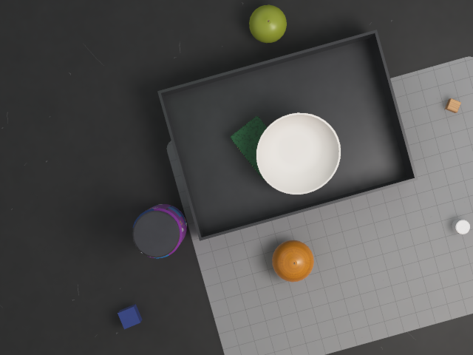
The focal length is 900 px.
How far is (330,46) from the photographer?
5.005 ft

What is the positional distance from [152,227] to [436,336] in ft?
1.800

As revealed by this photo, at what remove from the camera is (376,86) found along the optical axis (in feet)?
5.157

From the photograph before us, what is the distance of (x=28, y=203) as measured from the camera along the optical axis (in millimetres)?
1583

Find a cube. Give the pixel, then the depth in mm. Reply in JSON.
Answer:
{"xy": [129, 316], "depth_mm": 1556}

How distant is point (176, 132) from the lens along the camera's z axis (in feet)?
5.166

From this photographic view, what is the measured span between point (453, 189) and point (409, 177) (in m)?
0.092

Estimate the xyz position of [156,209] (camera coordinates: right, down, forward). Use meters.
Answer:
(-0.129, 0.052, 1.447)

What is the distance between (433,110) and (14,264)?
30.91 inches

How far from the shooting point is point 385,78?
151.8 cm

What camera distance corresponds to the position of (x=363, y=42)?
157.0cm

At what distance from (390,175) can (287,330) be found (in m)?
0.328

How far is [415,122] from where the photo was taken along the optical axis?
5.171ft

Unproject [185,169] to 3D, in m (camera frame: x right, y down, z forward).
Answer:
(-0.089, -0.014, 1.576)

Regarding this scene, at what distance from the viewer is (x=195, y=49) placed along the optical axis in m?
1.576

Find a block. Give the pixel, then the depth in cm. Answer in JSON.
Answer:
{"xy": [452, 105], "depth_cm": 155.6}
